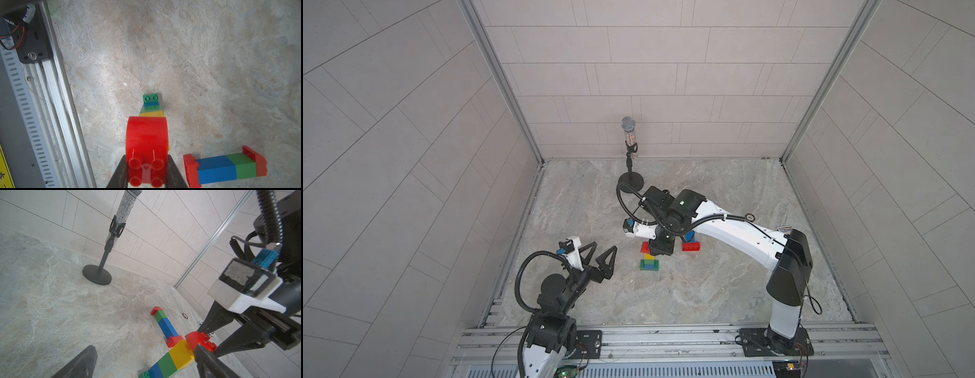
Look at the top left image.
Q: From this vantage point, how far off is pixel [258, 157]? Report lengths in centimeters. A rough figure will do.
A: About 21cm
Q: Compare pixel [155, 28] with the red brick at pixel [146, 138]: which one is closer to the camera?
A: The red brick at pixel [146, 138]
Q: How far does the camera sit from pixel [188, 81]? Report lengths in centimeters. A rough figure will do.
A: About 23cm
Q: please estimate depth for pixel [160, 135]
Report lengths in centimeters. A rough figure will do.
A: About 8cm
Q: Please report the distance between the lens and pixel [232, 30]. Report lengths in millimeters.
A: About 210mm
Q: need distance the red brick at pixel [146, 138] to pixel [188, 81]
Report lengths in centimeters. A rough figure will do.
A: About 19cm
